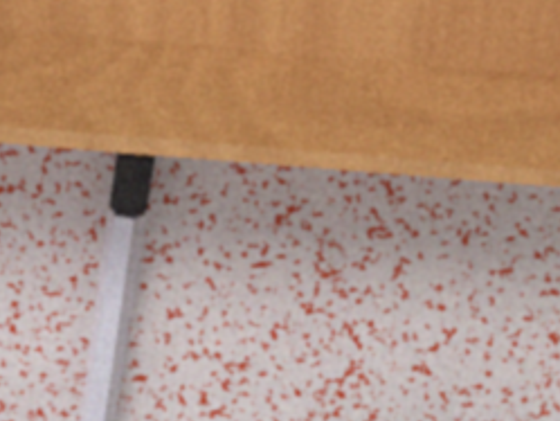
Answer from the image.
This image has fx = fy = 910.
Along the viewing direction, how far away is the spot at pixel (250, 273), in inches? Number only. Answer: 8.0
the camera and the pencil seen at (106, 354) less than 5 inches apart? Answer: no
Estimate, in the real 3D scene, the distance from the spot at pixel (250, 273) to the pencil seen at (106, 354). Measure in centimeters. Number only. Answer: 3.6
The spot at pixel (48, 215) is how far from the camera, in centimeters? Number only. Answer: 20.1
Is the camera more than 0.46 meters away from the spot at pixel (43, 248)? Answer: no
